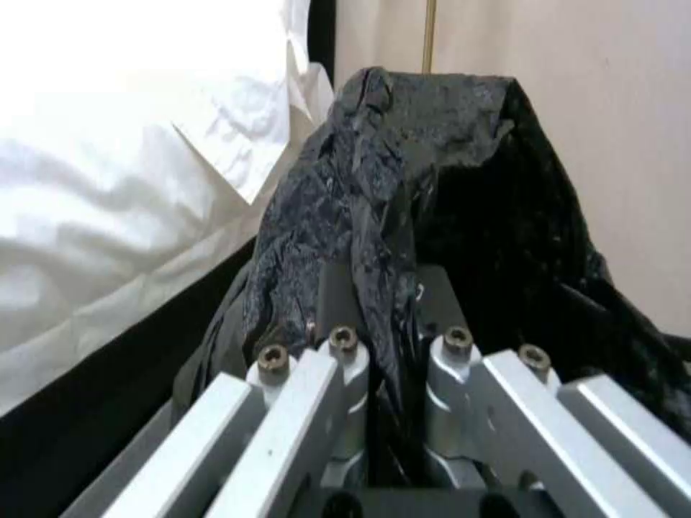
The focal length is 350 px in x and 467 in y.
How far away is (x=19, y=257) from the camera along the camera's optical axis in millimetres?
272

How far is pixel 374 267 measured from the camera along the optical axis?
0.111 metres

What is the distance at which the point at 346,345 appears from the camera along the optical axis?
0.301 feet

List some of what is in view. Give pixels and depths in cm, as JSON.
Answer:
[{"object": "crinkly black bag liner", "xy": [402, 179], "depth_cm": 12.7}]

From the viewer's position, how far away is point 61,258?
30.0 cm

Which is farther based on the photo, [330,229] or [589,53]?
[589,53]

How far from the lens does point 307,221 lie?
5.29 inches

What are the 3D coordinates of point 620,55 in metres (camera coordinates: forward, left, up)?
(0.781, -0.620, 0.342)

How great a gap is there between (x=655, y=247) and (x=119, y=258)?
3.658ft

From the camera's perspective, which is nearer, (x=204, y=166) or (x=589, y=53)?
(x=204, y=166)

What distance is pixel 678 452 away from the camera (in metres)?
0.063

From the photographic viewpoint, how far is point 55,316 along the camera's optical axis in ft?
0.995

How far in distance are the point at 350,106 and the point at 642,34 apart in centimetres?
94.3

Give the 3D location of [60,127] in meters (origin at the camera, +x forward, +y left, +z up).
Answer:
(0.311, 0.253, 0.087)

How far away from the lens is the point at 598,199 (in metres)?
0.873

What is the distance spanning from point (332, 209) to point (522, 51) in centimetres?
90.9

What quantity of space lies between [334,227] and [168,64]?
386mm

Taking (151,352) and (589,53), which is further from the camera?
(589,53)
